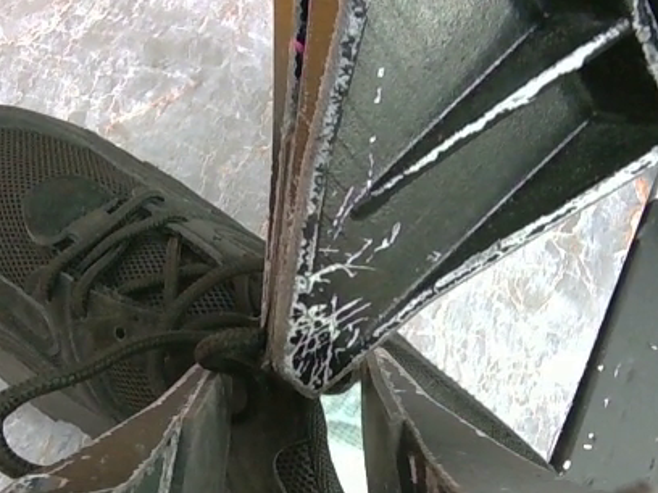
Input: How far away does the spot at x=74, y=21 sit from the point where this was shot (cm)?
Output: About 32.3 cm from the camera.
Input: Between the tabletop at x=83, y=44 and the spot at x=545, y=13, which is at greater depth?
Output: The tabletop at x=83, y=44, it's more distant.
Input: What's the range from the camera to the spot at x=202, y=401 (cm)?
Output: Approximately 10.7 cm.
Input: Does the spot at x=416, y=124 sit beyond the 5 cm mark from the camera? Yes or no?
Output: yes
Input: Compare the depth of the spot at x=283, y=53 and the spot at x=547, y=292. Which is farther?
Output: The spot at x=547, y=292, I'd say.
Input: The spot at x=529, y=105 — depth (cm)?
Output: I'd say 10.8 cm.
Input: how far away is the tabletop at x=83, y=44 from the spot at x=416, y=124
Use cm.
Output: Around 27.0 cm.
